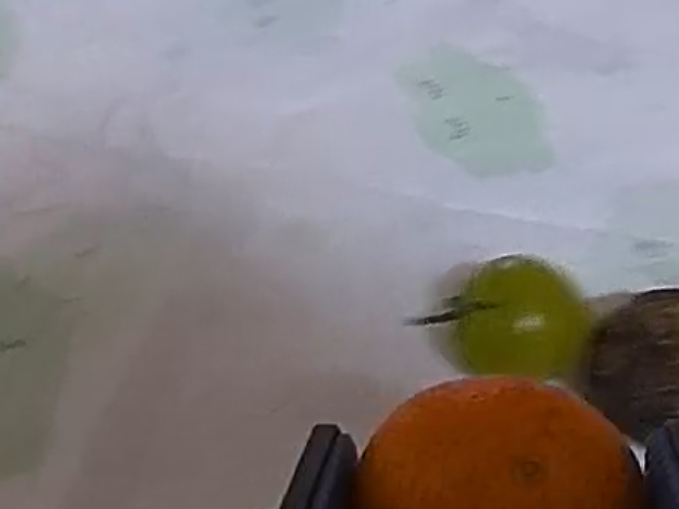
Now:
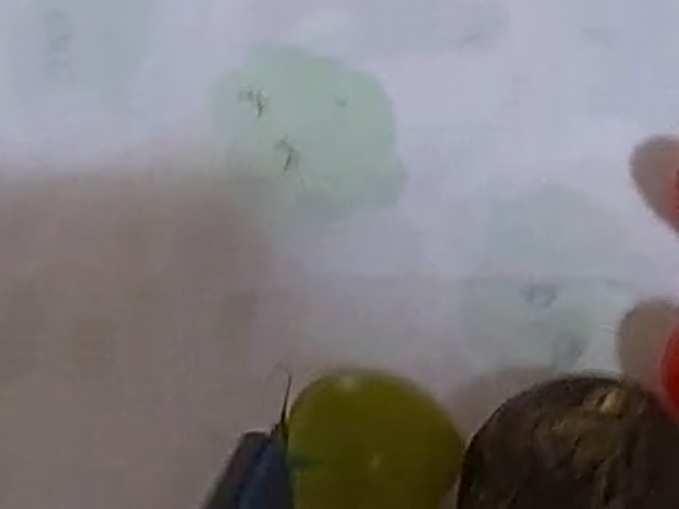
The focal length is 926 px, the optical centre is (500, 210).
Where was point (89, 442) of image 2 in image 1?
[292, 299]
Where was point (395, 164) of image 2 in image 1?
[543, 147]
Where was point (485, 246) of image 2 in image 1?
[610, 212]
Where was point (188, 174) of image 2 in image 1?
[378, 131]
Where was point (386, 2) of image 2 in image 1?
[537, 33]
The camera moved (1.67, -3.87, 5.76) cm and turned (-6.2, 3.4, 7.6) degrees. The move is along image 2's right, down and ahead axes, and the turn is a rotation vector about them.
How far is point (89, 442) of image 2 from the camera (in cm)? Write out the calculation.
In image 1: (292, 299)
Lens distortion: too large to triangulate
Estimated depth ≈ 16.0 cm
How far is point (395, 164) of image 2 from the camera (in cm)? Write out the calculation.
In image 1: (543, 147)
Lens distortion: small
Without the rotation = (543, 147) rotated by (6.2, -3.4, -7.6) degrees = (473, 44)
Shift in y = 44 - 164 = -120 px
Pixels from centre = 44 - 210 = -166 px
Depth = (focal length × move down - pixels from centre × move ahead) / shift = (926 × (-3.87) - (-166) × 5.76) / (-120) = (-3583.62 - (-956.16)) / (-120) = -2627.46 / (-120) = 21.9 cm
